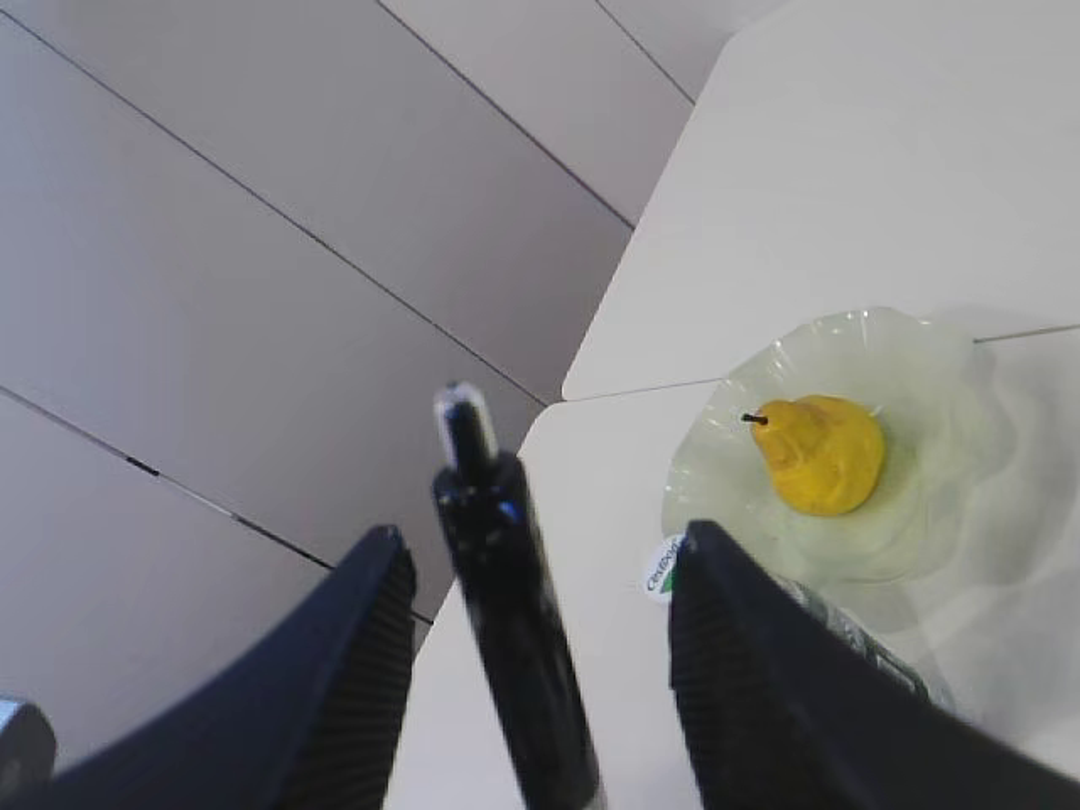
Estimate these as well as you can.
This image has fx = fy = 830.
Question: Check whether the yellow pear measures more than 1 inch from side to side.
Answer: yes

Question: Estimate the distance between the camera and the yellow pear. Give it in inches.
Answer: 19.2 inches from the camera.

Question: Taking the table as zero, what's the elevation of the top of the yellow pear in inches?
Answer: It reaches 3.5 inches.

